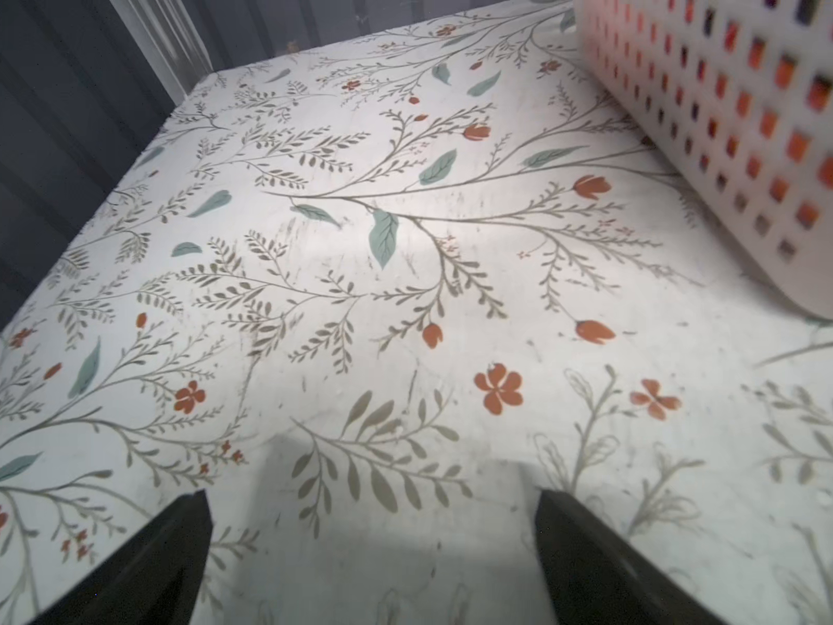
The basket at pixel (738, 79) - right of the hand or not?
yes
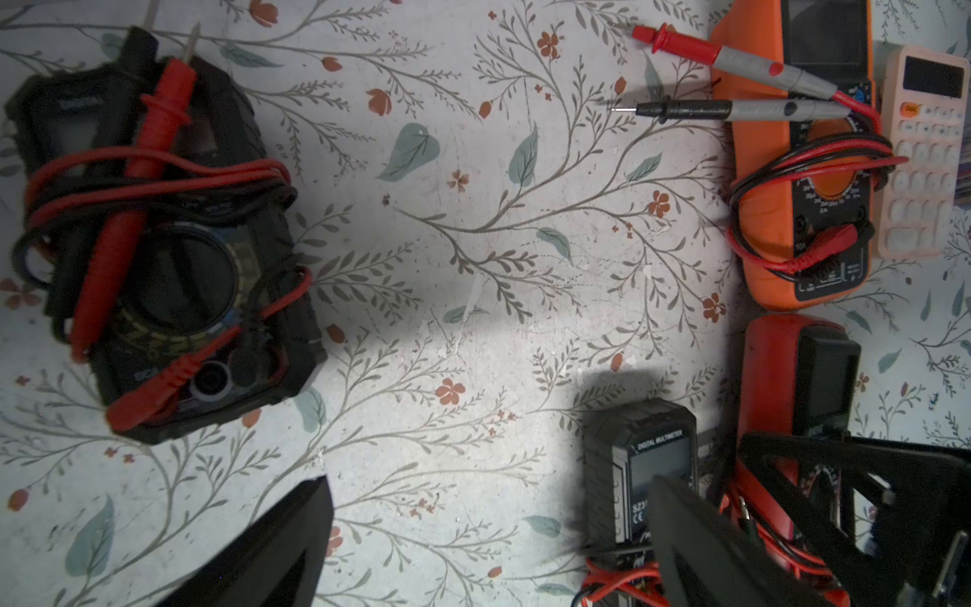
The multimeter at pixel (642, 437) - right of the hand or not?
yes
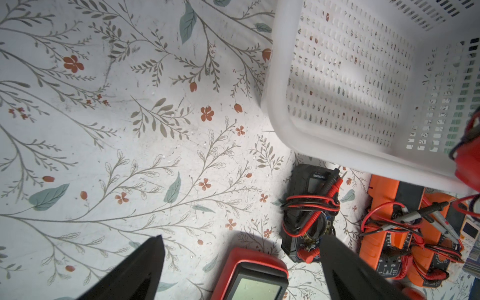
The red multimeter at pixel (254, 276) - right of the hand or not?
yes
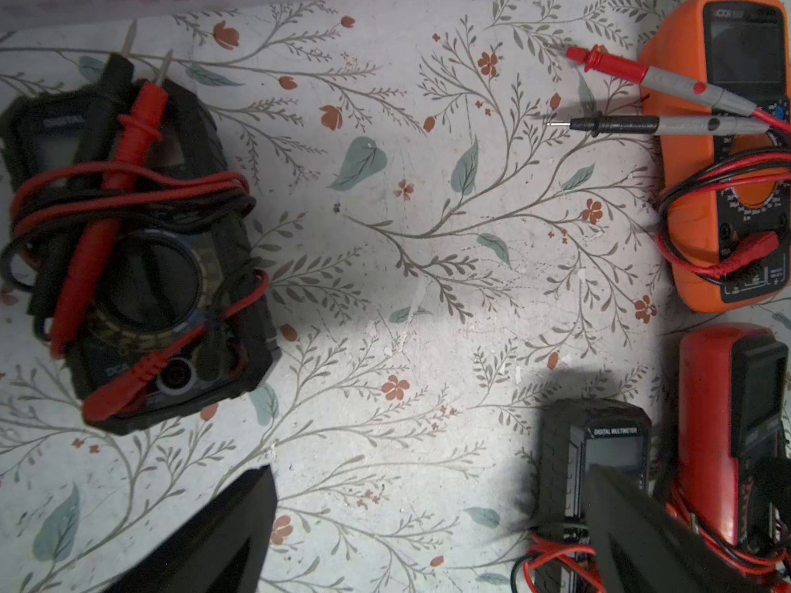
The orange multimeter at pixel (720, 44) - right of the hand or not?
yes
